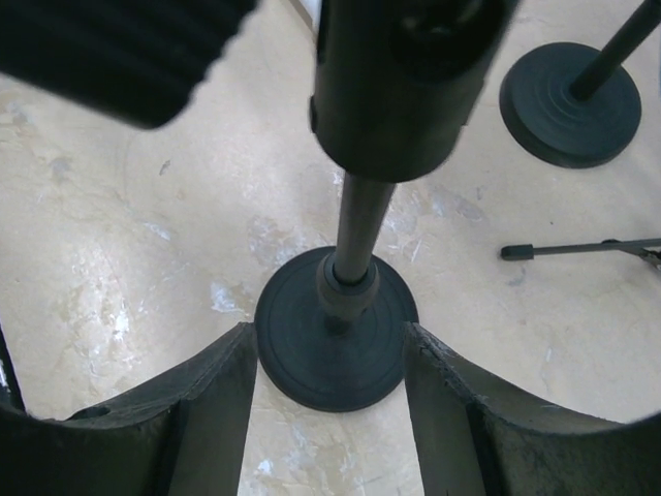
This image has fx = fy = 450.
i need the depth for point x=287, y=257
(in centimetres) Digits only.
31.9
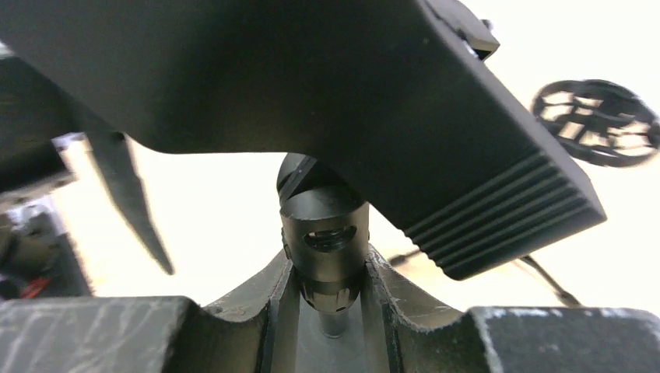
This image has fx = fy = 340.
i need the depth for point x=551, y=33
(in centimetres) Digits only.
47.5
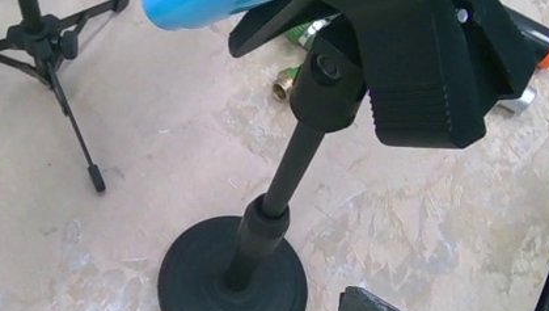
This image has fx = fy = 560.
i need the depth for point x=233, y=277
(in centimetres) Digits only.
38.5
